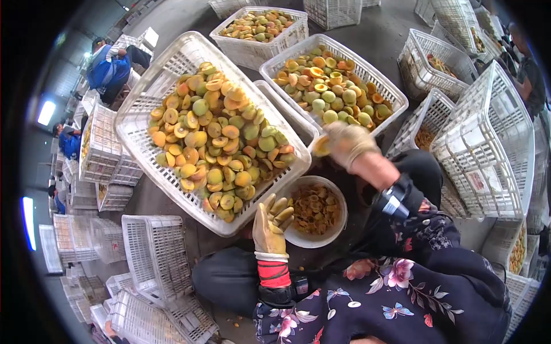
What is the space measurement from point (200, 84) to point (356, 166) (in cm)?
49.2

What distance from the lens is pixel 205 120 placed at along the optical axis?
0.445m

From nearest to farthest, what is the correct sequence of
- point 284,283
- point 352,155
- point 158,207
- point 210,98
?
point 352,155 → point 284,283 → point 210,98 → point 158,207

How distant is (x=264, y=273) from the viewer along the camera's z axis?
34.1cm

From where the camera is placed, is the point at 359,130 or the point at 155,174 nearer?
the point at 359,130

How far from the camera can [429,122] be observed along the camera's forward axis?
670mm

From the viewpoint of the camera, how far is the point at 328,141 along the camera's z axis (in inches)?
13.99

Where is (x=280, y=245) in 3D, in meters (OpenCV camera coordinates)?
(-0.026, 0.153, 0.375)

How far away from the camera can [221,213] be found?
20.17 inches

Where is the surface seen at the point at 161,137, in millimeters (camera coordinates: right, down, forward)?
(-406, -126, 426)

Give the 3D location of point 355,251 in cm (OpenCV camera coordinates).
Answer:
(16.3, 19.1, 40.8)

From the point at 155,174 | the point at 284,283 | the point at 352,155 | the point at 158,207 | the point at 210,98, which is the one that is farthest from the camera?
the point at 158,207

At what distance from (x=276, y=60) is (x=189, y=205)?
0.646 metres

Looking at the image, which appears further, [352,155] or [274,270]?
[274,270]

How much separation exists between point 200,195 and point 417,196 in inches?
22.25

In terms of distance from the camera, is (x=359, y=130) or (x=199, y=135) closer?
(x=359, y=130)

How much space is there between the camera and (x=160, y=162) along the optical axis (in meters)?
0.419

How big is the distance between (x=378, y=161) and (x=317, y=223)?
47.0 cm

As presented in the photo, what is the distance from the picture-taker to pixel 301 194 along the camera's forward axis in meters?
0.747

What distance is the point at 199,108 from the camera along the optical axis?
420 mm

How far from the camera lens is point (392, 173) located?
11.32 inches

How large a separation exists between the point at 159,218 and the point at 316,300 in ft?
2.918

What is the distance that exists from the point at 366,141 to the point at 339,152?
59 millimetres
